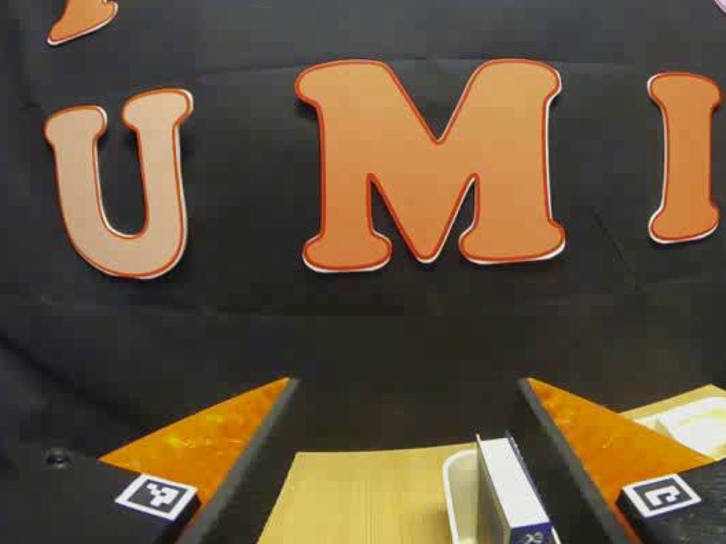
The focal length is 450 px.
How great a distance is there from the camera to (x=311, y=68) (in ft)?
1.475

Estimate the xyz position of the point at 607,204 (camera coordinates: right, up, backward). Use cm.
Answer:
(29.7, 8.6, -47.0)

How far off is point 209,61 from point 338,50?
16.6 centimetres

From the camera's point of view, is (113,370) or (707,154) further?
(113,370)

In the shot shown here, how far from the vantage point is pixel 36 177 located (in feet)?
1.742

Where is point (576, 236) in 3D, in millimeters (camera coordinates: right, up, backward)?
(258, 41, -486)

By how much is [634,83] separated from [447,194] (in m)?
0.297

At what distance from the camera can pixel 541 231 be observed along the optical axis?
48.1cm

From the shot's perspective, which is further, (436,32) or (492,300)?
(492,300)

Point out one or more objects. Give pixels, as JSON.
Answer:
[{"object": "wooden table", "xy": [363, 539]}, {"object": "white rack", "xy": [464, 525]}, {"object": "white-and-blue book", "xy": [517, 539]}]

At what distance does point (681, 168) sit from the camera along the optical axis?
1.456ft

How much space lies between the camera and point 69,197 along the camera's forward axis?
52.6 cm

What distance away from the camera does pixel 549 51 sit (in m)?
0.422

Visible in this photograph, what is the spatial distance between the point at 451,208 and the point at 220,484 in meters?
0.434

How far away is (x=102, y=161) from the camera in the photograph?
20.11 inches

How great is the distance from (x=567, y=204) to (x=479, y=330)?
206 mm

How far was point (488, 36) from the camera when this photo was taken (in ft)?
1.385
